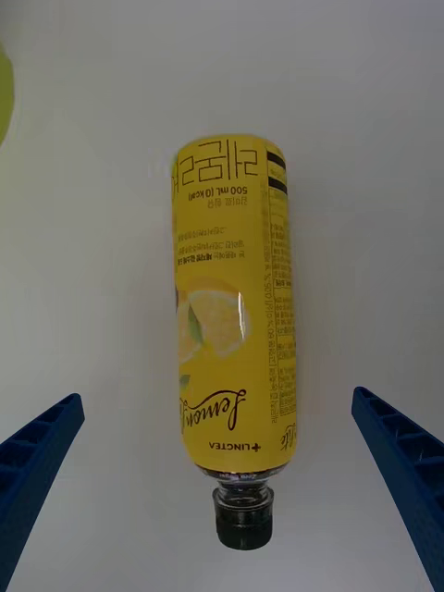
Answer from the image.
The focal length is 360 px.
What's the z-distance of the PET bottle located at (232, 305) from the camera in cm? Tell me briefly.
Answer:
Its depth is about 16.8 cm.
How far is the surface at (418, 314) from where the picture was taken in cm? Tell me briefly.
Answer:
About 20.1 cm from the camera.
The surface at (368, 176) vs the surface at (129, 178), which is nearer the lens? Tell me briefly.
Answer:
The surface at (368, 176).
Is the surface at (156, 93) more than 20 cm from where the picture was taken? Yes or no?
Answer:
Yes
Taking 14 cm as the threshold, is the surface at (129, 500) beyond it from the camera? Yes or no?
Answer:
Yes
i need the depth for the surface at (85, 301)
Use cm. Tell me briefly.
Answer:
Its depth is about 25.3 cm.
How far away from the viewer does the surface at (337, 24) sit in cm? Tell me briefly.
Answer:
Roughly 22.4 cm from the viewpoint.
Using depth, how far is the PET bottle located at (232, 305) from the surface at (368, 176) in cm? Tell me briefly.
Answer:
Close to 11.9 cm.
